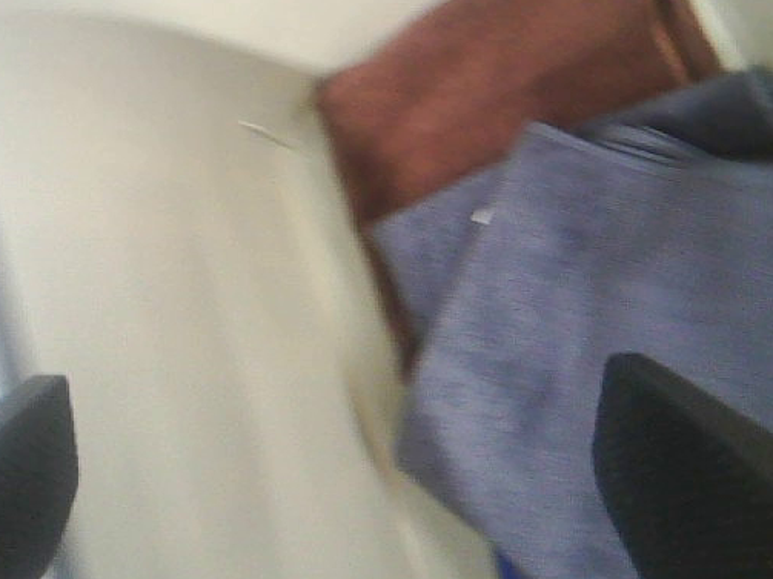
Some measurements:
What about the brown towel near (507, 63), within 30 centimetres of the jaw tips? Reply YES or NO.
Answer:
YES
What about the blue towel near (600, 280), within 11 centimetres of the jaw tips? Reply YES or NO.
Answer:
NO
